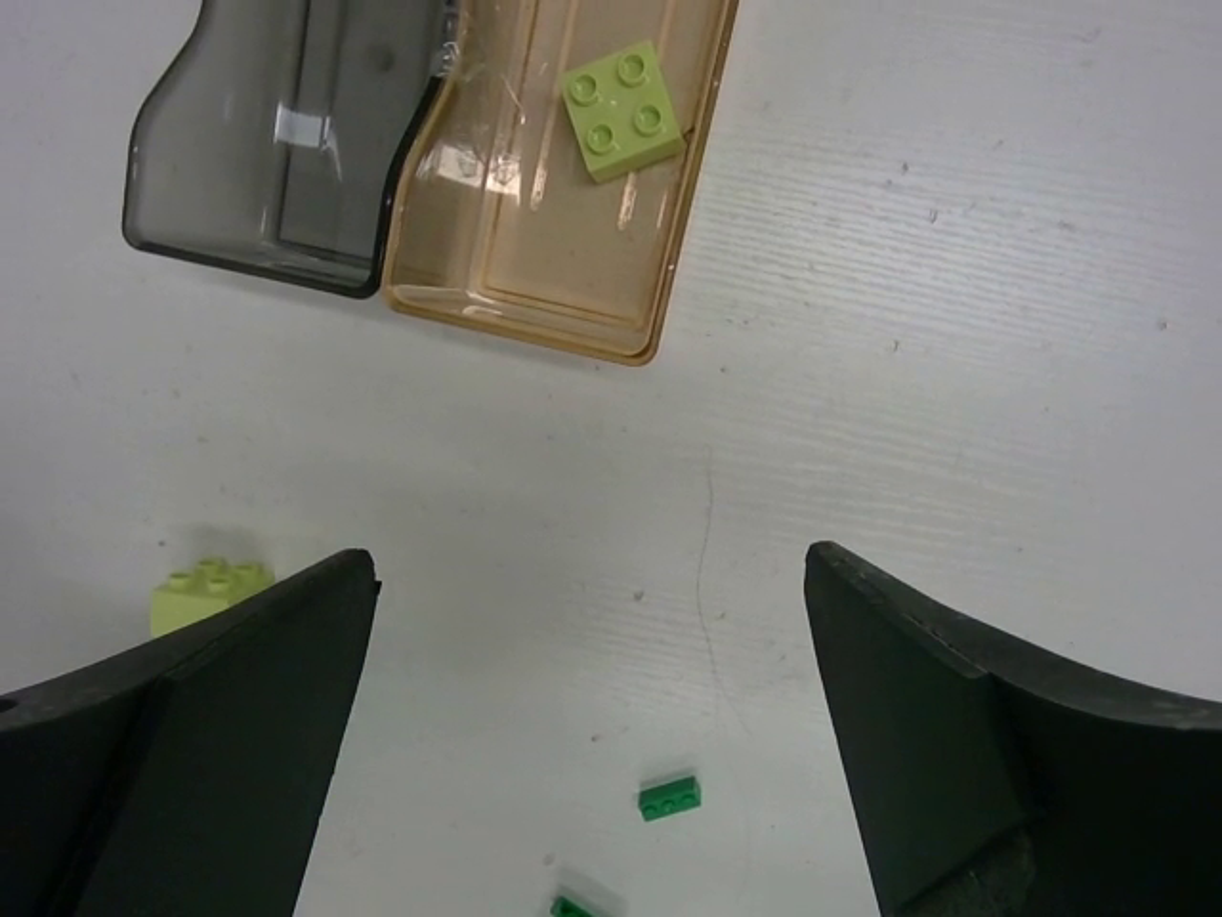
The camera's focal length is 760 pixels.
Prompt: To get to the orange-tan container at (510, 247), does the tiny dark green lego at (676, 797) need to travel up or down in the frame?
Response: up

Prompt: Picture-wise, is the yellow-green lego at (617, 100) up or down from the orange-tan container at (510, 247)?
Response: up

Prompt: Assess: is the yellow-green lego at (617, 100) too wide for a finger spread of 0.018 meters?
Response: yes

